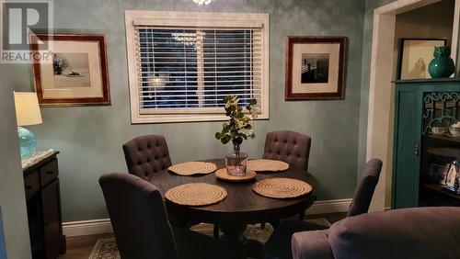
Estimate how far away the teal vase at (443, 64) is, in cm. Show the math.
Edge pixels: (441, 45), (441, 78)
Real span: about 22.8 cm
Span in pixels = 78 - 45 = 33 px
Focal length: about 310 px
Distance from the camera = focal length * real span / span in pixels = 310 * 22.8 / 33 = 214.2 cm
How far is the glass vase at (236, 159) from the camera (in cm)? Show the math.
Edge pixels: (236, 146), (236, 176)
Real span: about 21.6 cm
Span in pixels = 176 - 146 = 30 px
Distance from the camera = focal length * real span / span in pixels = 310 * 21.6 / 30 = 223.2 cm
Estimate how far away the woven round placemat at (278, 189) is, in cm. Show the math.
Edge pixels: (251, 188), (312, 188)
Real span: about 38.9 cm
Span in pixels = 312 - 251 = 61 px
Distance from the camera = focal length * real span / span in pixels = 310 * 38.9 / 61 = 197.7 cm
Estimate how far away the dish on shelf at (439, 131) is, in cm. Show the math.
Edge pixels: (431, 130), (446, 130)
Real span: about 10.4 cm
Span in pixels = 446 - 431 = 15 px
Distance from the camera = focal length * real span / span in pixels = 310 * 10.4 / 15 = 214.9 cm
